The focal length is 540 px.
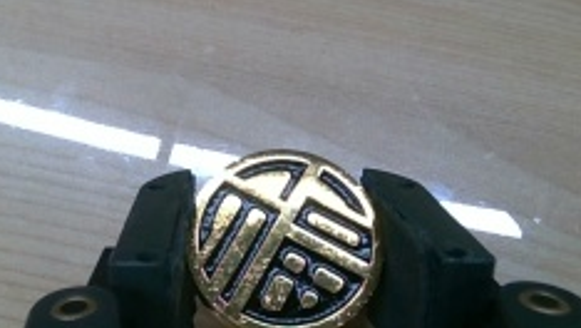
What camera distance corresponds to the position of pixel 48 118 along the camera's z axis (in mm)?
126

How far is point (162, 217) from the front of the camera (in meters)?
0.080

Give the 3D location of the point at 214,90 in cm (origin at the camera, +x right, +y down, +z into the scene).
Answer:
(-1.9, -1.8, 13.3)

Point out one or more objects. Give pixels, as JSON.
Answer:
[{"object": "clear tray", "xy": [80, 26]}]

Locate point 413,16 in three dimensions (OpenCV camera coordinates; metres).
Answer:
(0.032, -0.039, 0.147)

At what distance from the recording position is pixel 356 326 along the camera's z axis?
0.114 metres

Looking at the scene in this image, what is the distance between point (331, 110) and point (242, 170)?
5.0 centimetres

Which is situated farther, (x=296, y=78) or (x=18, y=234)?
(x=296, y=78)

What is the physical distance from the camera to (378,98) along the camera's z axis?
0.136 meters

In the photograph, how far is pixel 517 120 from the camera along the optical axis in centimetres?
13.7

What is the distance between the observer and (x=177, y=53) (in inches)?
5.36

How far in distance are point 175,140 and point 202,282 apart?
0.053m

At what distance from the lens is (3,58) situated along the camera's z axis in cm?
13.1

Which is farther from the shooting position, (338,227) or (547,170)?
(547,170)

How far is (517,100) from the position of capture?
0.140m

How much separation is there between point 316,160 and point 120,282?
0.037 metres

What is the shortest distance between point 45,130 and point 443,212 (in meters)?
0.092

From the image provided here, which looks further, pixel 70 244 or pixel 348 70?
pixel 348 70
